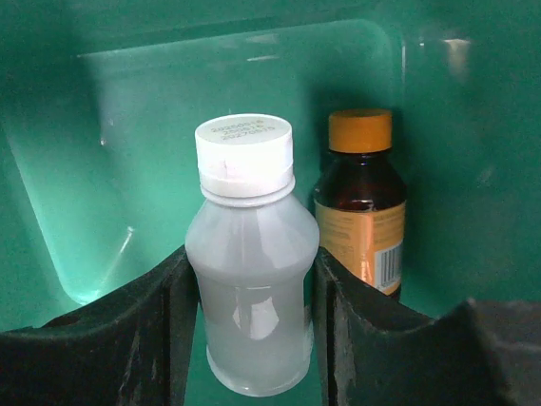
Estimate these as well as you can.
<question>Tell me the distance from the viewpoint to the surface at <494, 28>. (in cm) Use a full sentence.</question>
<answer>The surface at <494, 28> has a depth from the camera of 10.6 centimeters.</answer>
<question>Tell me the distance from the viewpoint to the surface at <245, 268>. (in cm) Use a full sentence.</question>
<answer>The surface at <245, 268> has a depth from the camera of 11.0 centimeters.</answer>
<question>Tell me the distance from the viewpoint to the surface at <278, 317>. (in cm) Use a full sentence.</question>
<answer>The surface at <278, 317> has a depth from the camera of 12.1 centimeters.</answer>
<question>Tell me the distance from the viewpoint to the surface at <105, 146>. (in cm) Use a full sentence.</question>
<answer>The surface at <105, 146> has a depth from the camera of 19.6 centimeters.</answer>
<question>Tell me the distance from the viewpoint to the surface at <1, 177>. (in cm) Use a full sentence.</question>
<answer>The surface at <1, 177> has a depth from the camera of 18.5 centimeters.</answer>
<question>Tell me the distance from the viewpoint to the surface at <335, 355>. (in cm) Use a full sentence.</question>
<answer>The surface at <335, 355> has a depth from the camera of 9.0 centimeters.</answer>
